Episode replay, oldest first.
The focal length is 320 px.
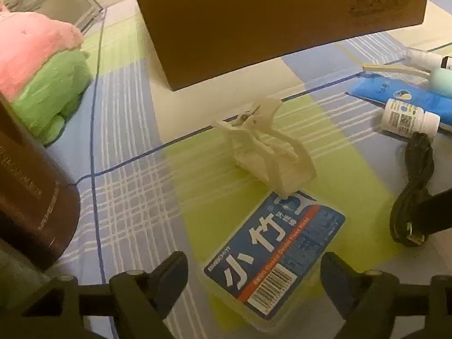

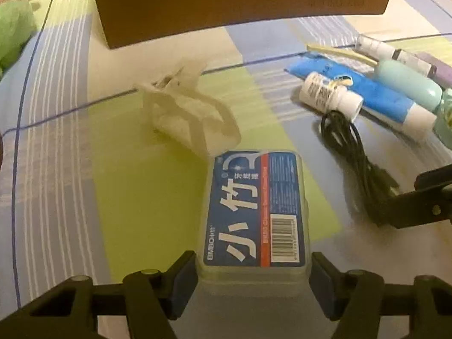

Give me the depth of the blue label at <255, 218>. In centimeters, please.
14.9 centimeters
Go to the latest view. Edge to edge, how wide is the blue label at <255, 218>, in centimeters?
4.5 centimeters
